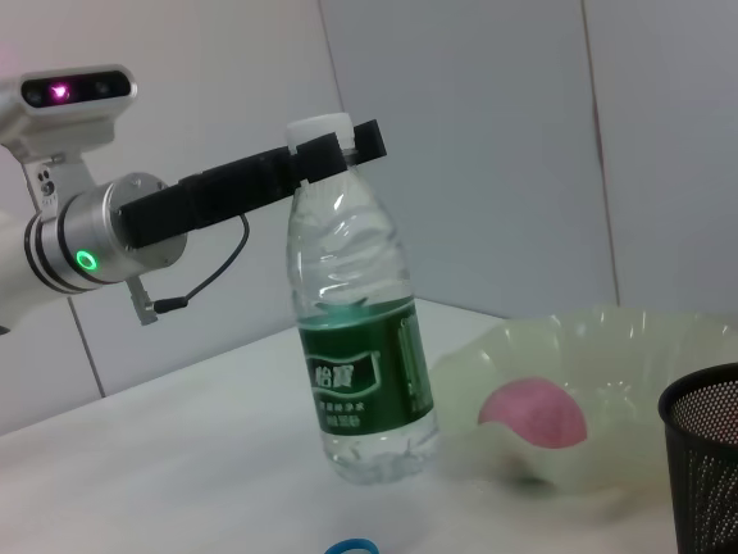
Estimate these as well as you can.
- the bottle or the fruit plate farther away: the fruit plate
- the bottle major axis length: 14.8 centimeters
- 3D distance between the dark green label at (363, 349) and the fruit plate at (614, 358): 29.7 centimeters
